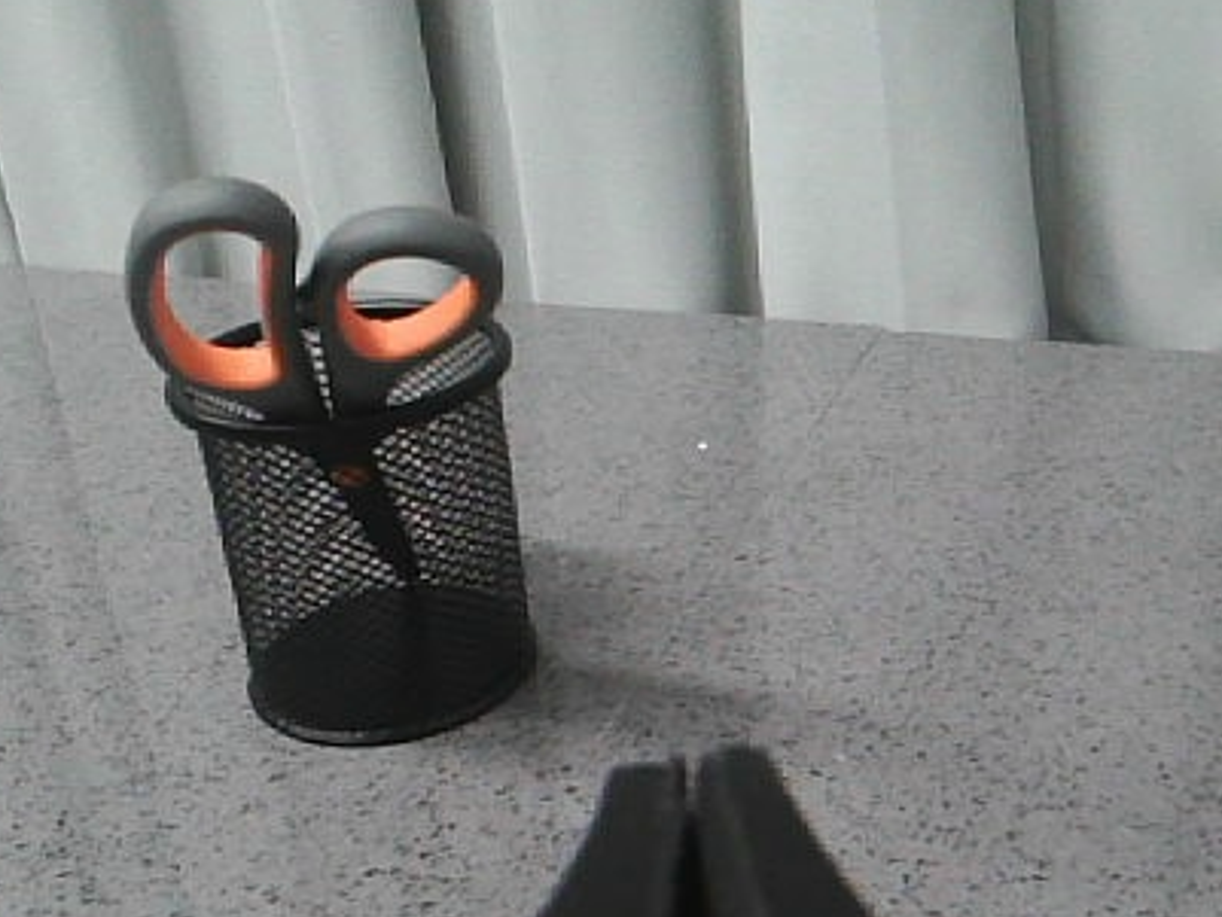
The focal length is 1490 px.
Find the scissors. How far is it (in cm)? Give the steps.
Pixel: (263, 385)
Opposite edges: (128, 283), (466, 337)
Apparent span = sqrt((466 - 128)^2 + (337 - 283)^2) = 342 px
True span: about 7.9 cm
Distance from the camera = focal length * true span / apparent span = 1490 * 7.9 / 342 = 34.4 cm
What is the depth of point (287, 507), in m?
0.364
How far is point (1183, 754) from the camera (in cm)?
37.7
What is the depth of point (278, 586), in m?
0.376
